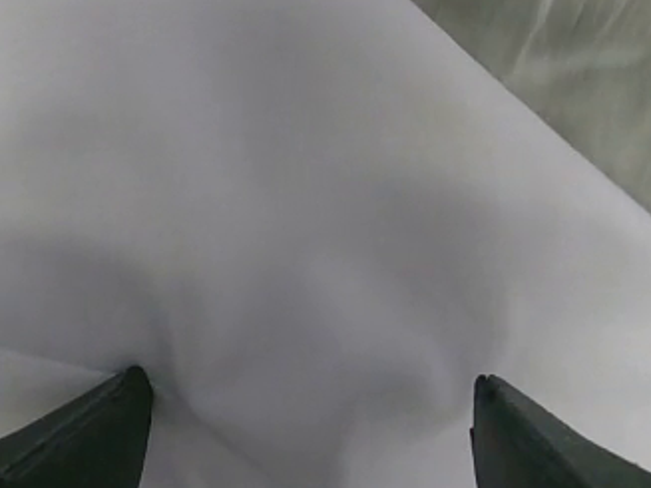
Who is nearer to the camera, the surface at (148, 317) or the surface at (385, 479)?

surface at (148, 317)

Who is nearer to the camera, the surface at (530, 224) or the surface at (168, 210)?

surface at (168, 210)

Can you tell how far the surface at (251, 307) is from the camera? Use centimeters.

15.3

